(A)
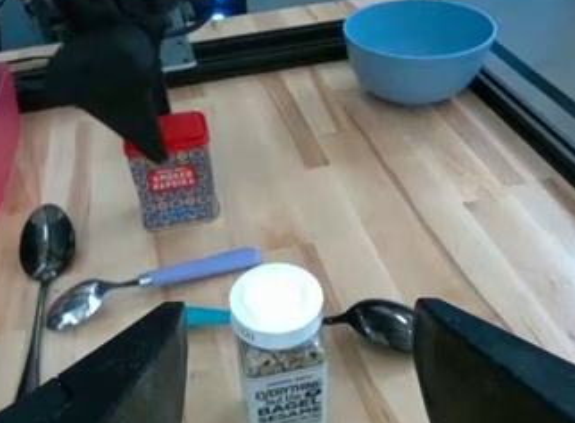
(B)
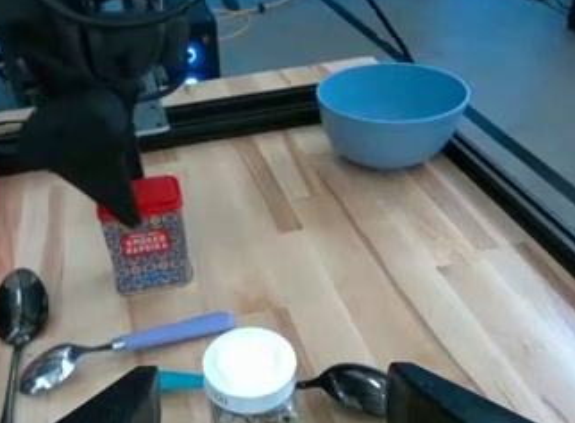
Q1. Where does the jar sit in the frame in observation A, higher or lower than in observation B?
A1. higher

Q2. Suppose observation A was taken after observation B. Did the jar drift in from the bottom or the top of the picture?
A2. the bottom

